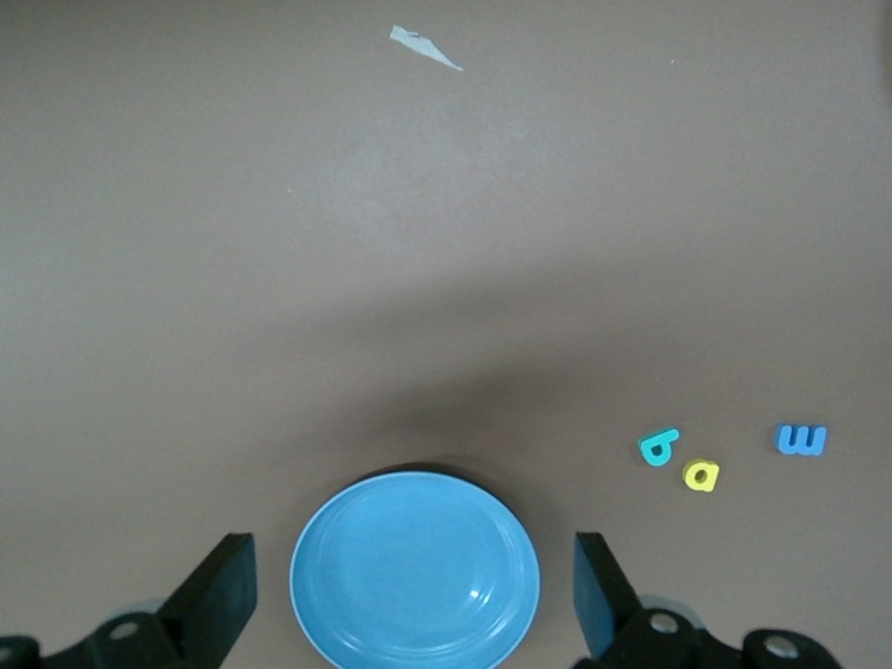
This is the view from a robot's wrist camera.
(1) How far would the fingers have to move in a straight line to touch the blue plate at x=414, y=572 in cm? Format: JSON
Solution: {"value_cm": 30.9}
